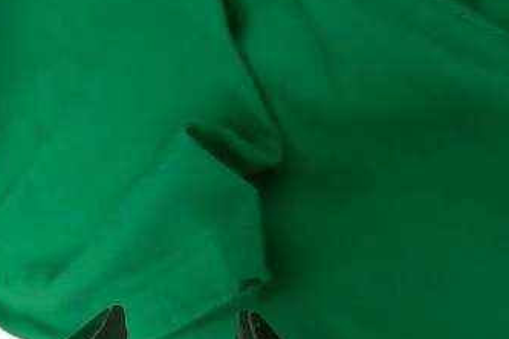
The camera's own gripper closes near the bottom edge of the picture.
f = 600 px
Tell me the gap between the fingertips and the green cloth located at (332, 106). 0.071 m
